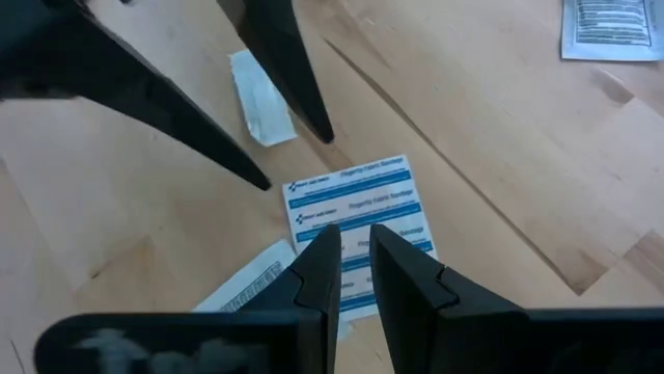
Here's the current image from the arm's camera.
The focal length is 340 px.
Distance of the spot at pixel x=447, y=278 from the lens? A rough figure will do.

Around 7 centimetres.

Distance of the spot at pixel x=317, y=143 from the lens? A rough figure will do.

Around 17 centimetres.

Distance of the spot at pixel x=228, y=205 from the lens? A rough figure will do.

Around 16 centimetres.

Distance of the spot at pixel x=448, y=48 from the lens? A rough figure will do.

Around 17 centimetres.

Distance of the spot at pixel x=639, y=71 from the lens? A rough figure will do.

Around 16 centimetres.

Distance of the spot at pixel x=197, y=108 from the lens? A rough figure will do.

Around 11 centimetres.

